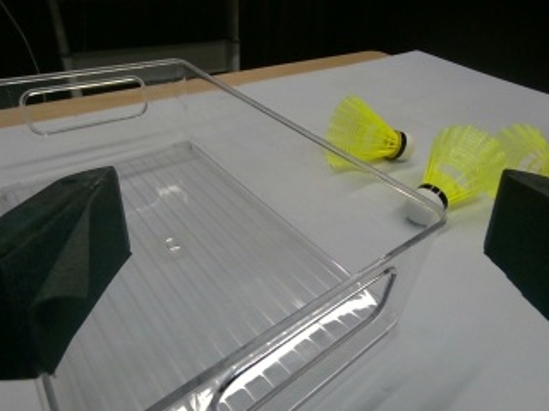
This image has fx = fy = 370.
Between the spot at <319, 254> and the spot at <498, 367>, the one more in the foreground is the spot at <498, 367>.
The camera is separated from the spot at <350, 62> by 63.4 cm.
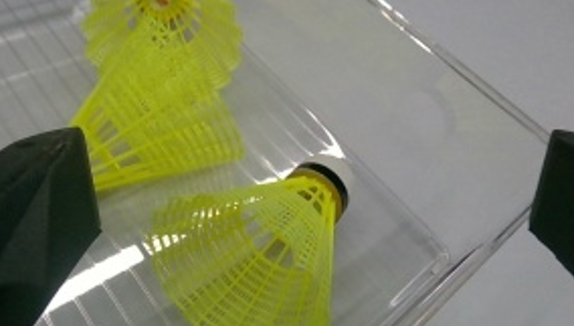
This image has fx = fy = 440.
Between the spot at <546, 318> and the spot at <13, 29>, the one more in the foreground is the spot at <546, 318>.
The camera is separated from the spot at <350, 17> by 45.2 cm.
